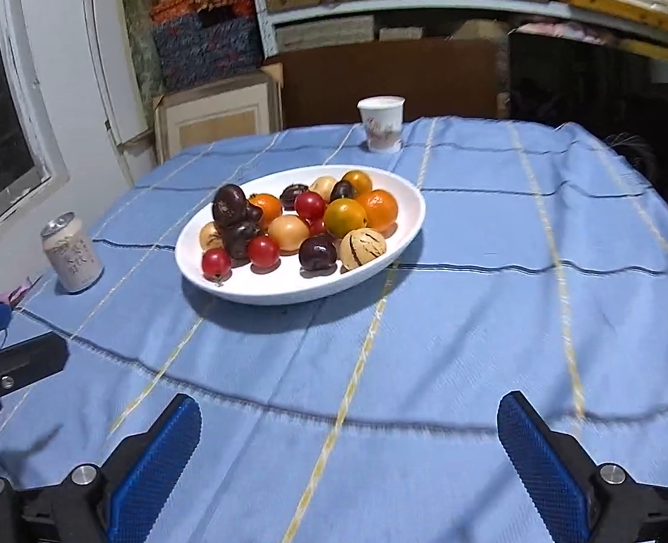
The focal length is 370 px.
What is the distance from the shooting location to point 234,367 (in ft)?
0.90

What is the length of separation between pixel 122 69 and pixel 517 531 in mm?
1895

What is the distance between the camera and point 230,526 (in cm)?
17.2

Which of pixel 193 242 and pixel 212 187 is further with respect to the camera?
pixel 212 187

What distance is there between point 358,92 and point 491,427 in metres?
1.35

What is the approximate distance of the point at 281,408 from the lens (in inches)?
9.37

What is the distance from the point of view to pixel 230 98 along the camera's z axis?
138.9cm

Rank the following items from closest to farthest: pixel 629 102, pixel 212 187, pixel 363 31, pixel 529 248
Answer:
pixel 529 248
pixel 212 187
pixel 629 102
pixel 363 31

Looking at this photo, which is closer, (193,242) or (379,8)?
(193,242)

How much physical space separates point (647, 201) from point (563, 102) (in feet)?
3.06

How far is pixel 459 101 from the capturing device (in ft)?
4.00

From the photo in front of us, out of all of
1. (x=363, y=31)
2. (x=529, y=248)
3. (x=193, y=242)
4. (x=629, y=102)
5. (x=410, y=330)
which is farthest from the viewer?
(x=363, y=31)

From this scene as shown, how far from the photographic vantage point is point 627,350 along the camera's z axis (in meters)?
0.21

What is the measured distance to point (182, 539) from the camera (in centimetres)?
16.4

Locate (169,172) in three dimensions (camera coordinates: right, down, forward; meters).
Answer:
(-0.330, -0.202, 0.678)

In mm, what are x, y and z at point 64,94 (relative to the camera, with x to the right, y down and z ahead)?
(-1083, -726, 1078)

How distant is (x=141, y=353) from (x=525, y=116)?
4.393ft

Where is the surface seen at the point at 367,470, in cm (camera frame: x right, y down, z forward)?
(1.8, 11.5, 19.4)

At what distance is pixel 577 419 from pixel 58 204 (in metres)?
1.63

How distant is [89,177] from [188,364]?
1448 mm

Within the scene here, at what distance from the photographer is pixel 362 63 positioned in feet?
4.09

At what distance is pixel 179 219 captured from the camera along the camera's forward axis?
0.50m

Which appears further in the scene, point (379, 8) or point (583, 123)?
point (379, 8)
